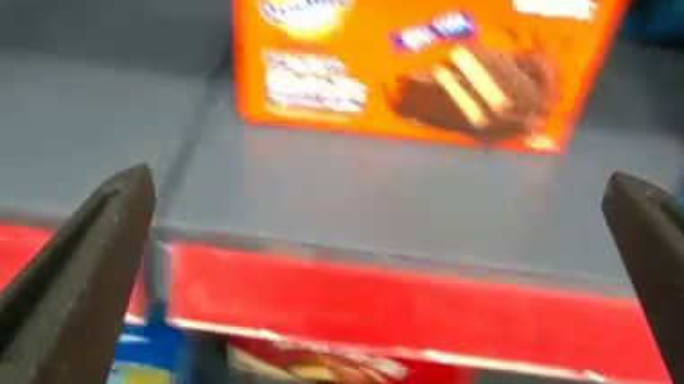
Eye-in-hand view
Prompt: Point (117, 237) or the grey shelf located at (40, 133): which one is nearer the camera?
Response: Of point (117, 237) and the grey shelf located at (40, 133), the one in front from the camera's view is point (117, 237).

Prompt: Point (483, 27) or point (96, 232): which one is nearer the camera?
Response: Of point (483, 27) and point (96, 232), the one in front from the camera's view is point (96, 232).

Prompt: From this vantage point, how far off is the orange box located at (426, 27) (centimeters)?
Response: The range from the camera to the orange box located at (426, 27) is 28.7 cm.

Prompt: Next, the distance between point (320, 167) and the grey shelf located at (40, 133). Use centimeters.
Response: The distance separating point (320, 167) and the grey shelf located at (40, 133) is roughly 15.2 cm.

Prompt: What depth does the camera see point (521, 31) at (centimeters)?
Response: The depth at point (521, 31) is 28.5 cm.

Prompt: Tell me the distance from the camera to point (320, 167). Use centimeters.
Response: From the viewpoint of this photo, point (320, 167) is 31.1 cm away.

Prompt: Tell me the distance between the orange box located at (426, 27) and point (79, 183). Use centimeters.
Response: Point (79, 183) lies at a distance from the orange box located at (426, 27) of about 18.7 cm.

